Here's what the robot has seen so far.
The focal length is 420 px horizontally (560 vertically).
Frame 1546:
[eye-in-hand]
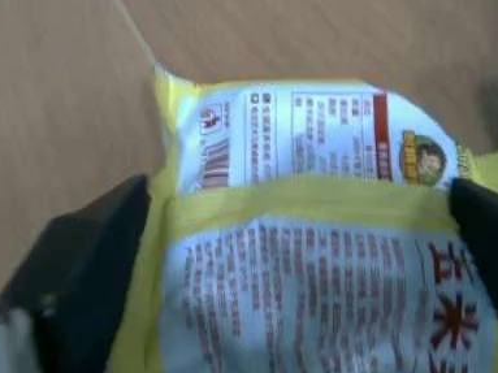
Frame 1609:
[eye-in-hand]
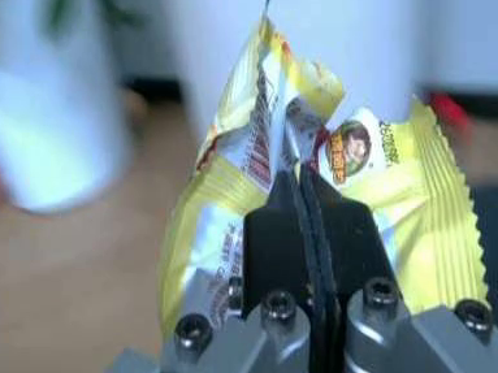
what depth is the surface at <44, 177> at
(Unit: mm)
1070
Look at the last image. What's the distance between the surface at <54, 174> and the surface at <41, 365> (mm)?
416
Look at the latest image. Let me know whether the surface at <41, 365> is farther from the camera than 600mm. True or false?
true
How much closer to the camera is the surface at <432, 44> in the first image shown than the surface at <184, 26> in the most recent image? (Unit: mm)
456
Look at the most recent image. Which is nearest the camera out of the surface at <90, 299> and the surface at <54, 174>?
surface at <90, 299>
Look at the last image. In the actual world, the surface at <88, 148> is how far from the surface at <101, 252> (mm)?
224
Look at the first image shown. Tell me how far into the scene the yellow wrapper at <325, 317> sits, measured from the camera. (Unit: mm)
123
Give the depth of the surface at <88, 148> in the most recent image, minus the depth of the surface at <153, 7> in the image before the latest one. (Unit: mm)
884
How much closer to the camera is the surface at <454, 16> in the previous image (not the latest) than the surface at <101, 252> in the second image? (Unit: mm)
790
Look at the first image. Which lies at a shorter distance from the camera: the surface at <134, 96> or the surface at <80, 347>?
surface at <80, 347>
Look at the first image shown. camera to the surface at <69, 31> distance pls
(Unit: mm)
185
